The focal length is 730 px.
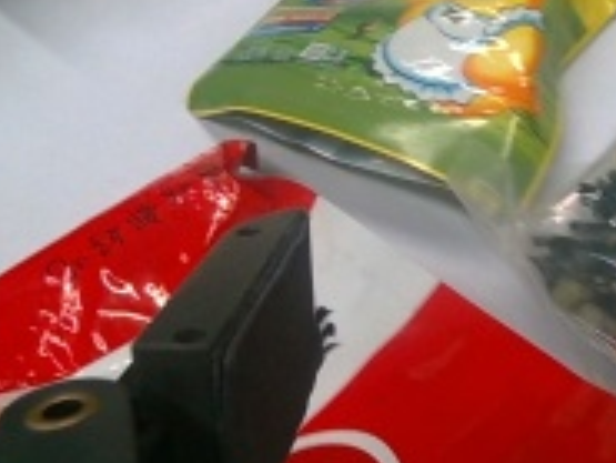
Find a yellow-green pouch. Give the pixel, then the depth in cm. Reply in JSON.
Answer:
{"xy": [434, 21], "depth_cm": 23.2}

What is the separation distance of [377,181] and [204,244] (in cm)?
5.8

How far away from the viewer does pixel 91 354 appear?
217 mm

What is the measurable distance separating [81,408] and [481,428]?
0.414 ft

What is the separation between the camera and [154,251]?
0.750 ft

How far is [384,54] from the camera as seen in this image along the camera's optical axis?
23.1 cm

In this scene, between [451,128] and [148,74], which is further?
[148,74]

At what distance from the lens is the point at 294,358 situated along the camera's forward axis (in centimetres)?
9.2

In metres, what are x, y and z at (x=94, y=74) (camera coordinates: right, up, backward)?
(-0.084, 0.064, -0.316)

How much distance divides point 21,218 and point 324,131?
114mm

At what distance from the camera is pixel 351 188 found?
240 millimetres

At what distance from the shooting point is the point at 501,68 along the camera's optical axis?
213 millimetres

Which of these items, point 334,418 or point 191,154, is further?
point 191,154

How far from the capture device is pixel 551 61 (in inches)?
8.89

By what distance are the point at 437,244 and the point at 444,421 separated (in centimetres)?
5.7

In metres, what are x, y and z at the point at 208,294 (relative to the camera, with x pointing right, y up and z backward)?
(-0.010, -0.007, -0.081)

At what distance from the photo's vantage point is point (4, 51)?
344 millimetres

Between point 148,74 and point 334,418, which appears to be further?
point 148,74
